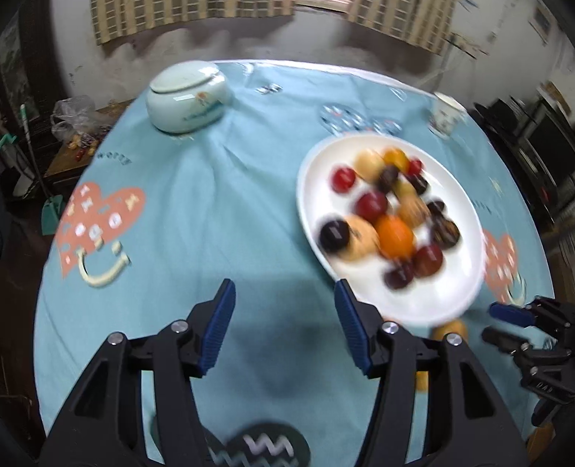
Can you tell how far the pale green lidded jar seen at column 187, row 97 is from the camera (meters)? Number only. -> 0.245
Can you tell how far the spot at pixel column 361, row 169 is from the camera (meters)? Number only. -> 0.259
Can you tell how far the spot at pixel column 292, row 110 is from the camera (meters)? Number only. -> 0.338
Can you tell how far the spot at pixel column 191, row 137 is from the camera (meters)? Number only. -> 0.288
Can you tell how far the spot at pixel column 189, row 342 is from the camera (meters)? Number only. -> 0.071
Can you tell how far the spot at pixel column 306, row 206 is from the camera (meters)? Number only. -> 0.213
